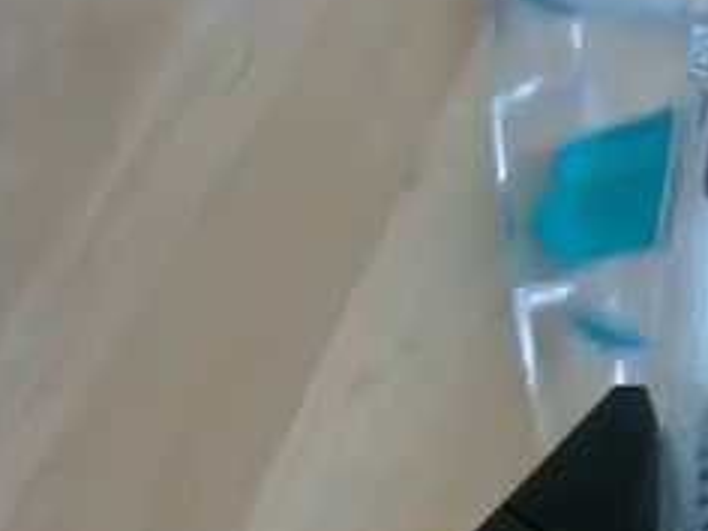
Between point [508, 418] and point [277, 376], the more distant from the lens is point [508, 418].
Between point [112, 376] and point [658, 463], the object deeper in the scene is point [112, 376].
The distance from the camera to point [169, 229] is 24.0 cm.
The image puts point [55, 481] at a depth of 21.2 cm.
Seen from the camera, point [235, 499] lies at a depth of 23.6 cm.
